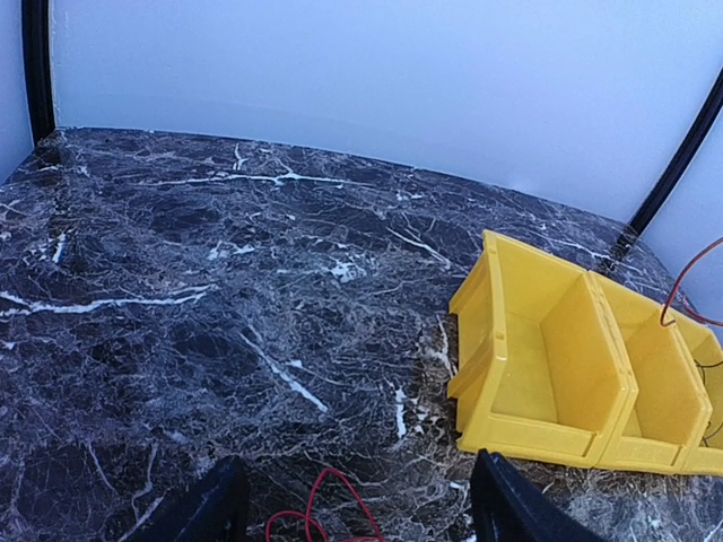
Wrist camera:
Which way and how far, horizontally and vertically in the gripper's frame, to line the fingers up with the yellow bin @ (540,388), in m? 0.16 m right, 0.13 m down.
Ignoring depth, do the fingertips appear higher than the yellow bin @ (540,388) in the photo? No.
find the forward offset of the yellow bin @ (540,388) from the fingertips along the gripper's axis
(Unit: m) Approx. 0.18 m.
